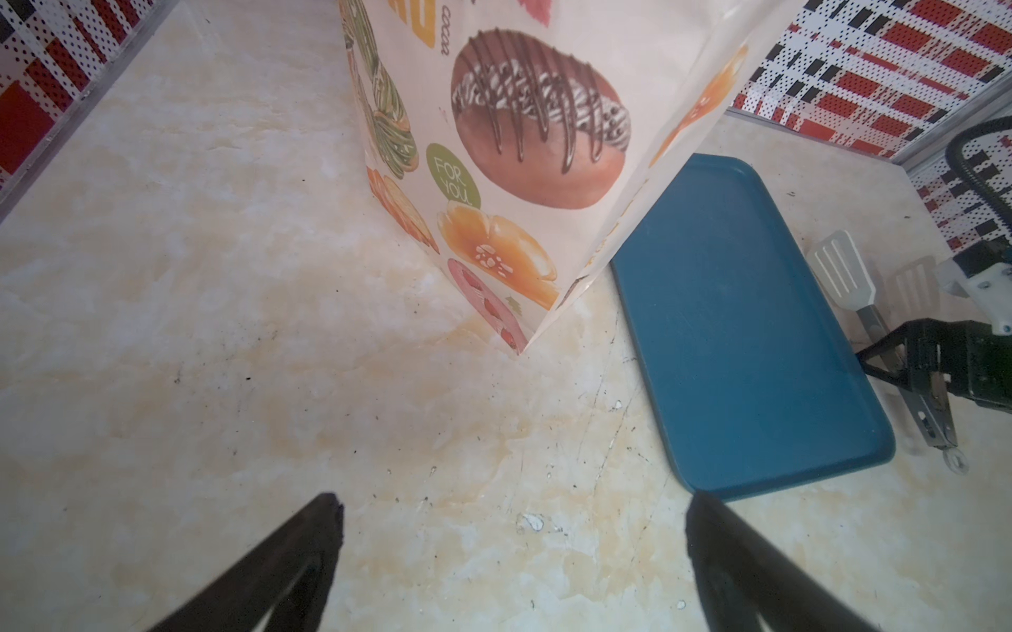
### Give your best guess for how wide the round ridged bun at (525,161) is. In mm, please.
About 78 millimetres.

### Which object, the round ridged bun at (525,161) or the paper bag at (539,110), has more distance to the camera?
The round ridged bun.

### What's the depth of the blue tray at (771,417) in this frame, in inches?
About 13.7 inches.

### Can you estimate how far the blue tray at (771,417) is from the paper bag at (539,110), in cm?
About 36.6 centimetres.

